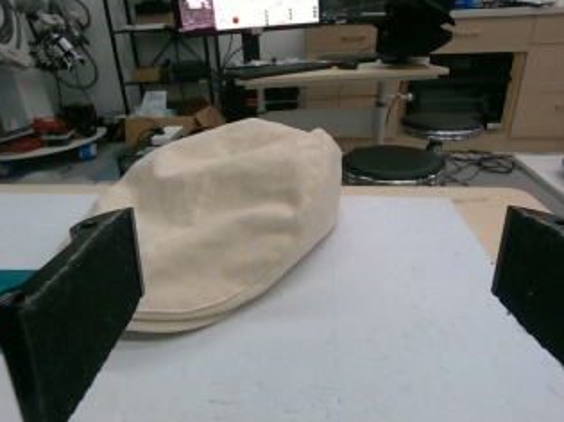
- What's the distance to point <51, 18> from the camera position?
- Approx. 8.7 feet.
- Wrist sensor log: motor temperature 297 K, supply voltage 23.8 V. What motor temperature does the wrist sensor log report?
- 297 K.
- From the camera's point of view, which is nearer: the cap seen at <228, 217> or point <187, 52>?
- The cap seen at <228, 217>.
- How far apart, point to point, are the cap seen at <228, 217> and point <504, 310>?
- Approx. 0.6 feet.
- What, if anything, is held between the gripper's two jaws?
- The gripper does not appear to be holding anything between its jaws.
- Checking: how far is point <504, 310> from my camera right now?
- Approx. 0.8 feet.
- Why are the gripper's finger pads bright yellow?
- The gripper's finger pads are not bright yellow; they are black.
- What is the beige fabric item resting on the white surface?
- A flat cap.
